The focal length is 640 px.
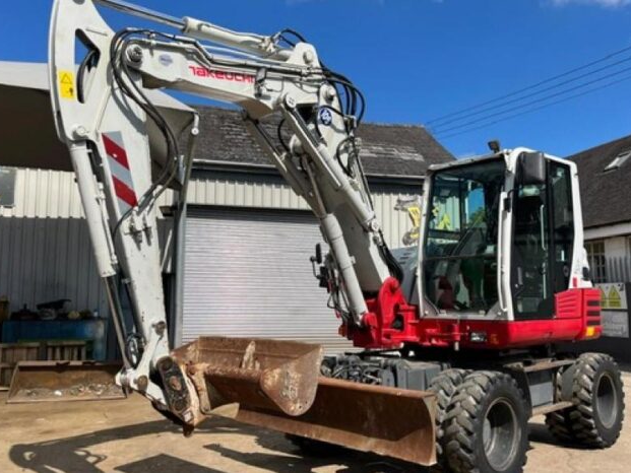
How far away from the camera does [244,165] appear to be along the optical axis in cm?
1403

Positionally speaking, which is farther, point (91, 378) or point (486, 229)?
point (91, 378)

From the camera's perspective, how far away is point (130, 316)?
499 cm

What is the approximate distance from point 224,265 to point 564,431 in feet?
27.6

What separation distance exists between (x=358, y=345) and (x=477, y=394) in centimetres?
170

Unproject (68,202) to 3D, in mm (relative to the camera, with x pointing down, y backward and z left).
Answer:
(-715, -13535, 5183)

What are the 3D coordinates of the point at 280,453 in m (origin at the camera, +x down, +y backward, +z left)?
(2.41, -7.12, 0.38)

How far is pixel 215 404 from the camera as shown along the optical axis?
4.94 metres

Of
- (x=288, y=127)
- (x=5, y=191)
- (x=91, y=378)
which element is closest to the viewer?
(x=288, y=127)

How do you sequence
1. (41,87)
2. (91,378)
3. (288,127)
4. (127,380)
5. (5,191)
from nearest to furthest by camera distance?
(127,380) < (288,127) < (41,87) < (91,378) < (5,191)

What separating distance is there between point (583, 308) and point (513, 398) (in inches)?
78.9

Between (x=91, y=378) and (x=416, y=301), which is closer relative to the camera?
(x=416, y=301)

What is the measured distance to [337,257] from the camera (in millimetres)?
6630

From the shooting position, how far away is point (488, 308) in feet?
21.3

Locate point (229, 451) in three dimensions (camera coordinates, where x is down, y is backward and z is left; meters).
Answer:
(2.42, -7.22, 0.97)

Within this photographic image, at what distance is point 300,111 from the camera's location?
6.37 m

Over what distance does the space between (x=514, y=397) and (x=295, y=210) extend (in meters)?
9.23

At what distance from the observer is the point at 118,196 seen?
16.2 feet

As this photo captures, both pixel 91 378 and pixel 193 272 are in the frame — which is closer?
pixel 91 378

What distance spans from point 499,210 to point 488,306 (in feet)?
3.21

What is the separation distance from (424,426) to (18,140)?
901cm

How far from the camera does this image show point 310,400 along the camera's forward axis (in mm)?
4787

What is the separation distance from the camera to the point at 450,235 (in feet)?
23.1
